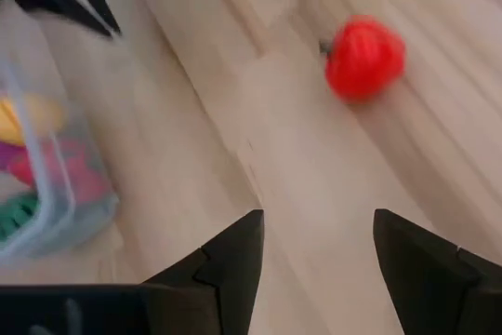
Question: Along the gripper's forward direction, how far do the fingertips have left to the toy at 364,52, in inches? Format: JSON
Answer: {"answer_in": 5.2}

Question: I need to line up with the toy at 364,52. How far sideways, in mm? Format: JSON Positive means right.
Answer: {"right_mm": 38}

